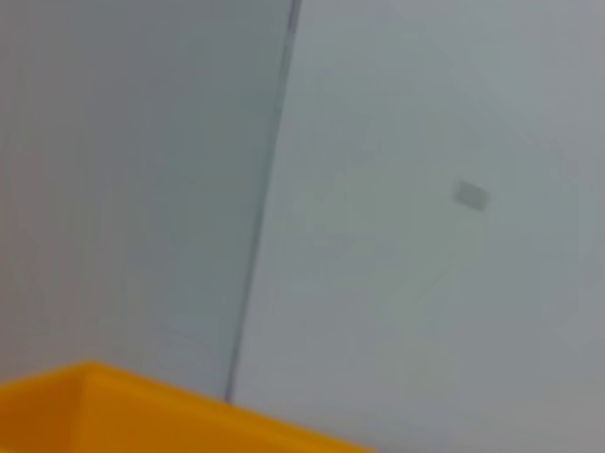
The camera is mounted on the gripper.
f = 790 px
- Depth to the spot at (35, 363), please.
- about 513 mm
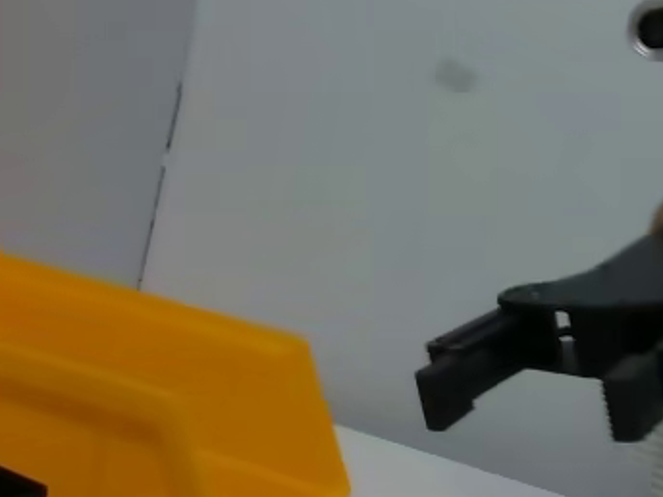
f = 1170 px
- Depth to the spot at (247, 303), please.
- about 898 mm
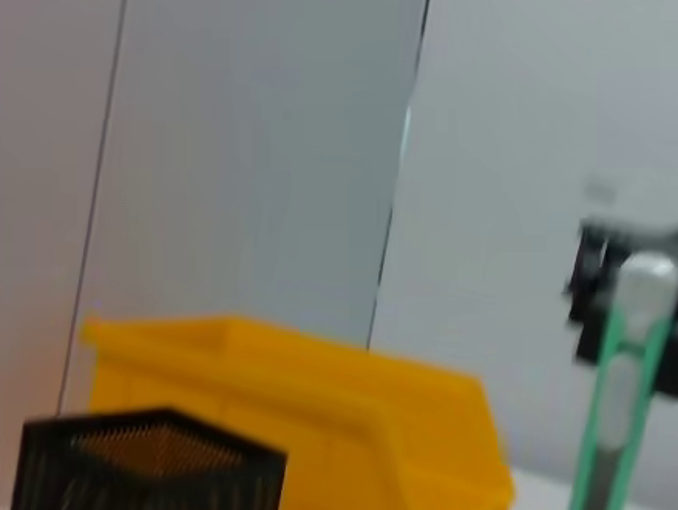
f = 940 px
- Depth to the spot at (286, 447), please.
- about 467 mm
